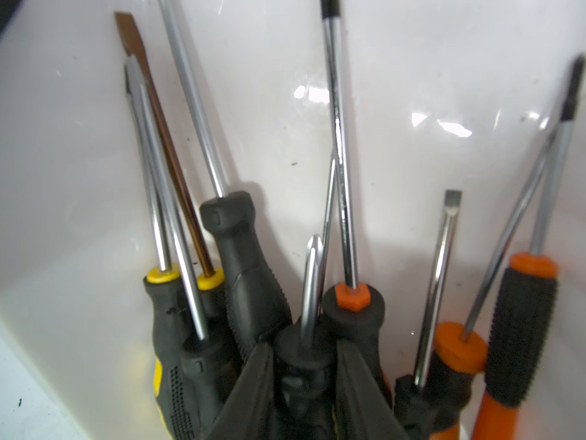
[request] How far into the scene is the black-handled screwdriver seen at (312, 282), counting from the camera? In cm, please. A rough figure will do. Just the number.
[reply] 10
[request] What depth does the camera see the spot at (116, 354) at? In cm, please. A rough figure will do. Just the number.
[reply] 11
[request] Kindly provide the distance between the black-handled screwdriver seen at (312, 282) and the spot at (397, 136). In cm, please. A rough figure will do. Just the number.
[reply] 6
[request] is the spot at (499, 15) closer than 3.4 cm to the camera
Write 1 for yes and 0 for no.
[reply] 0
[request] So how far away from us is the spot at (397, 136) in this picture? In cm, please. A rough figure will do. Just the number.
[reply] 8
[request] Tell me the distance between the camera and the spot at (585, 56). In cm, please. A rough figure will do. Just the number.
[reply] 6
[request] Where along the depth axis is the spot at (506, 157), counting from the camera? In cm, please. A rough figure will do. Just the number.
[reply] 7
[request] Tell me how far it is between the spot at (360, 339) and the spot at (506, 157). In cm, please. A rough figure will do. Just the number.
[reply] 7
